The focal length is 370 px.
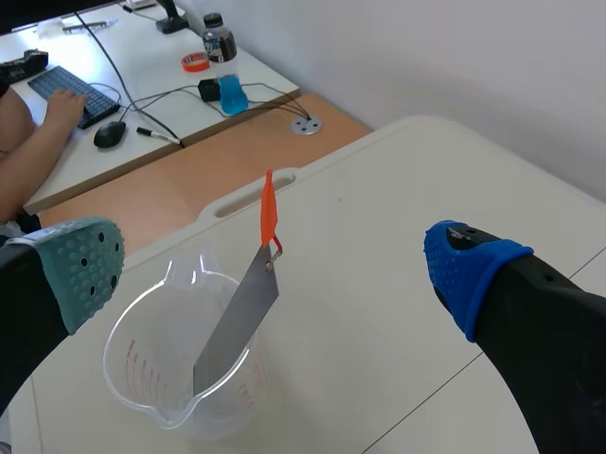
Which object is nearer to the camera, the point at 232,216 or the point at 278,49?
the point at 232,216

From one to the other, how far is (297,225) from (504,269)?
1.025ft

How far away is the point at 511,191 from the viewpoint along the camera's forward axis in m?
0.395

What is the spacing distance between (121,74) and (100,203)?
1.911 feet

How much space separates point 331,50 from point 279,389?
2.507ft

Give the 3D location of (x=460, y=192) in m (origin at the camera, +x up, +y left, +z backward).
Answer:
(0.035, -0.165, -0.401)

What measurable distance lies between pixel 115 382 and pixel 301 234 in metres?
0.216

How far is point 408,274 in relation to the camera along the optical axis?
1.117ft

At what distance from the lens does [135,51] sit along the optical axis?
124.1 cm

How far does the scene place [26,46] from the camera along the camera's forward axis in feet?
4.380

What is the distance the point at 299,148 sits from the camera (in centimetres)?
83.6

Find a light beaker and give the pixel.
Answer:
(143, 374)

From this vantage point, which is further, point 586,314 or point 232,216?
point 232,216

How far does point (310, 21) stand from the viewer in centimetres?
84.8

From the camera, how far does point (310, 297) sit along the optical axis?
1.099ft

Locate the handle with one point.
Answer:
[267,208]

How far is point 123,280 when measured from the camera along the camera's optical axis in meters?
0.357

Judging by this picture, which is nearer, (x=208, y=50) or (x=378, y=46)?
(x=378, y=46)

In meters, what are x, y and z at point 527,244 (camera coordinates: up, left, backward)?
(-0.019, -0.209, -0.349)
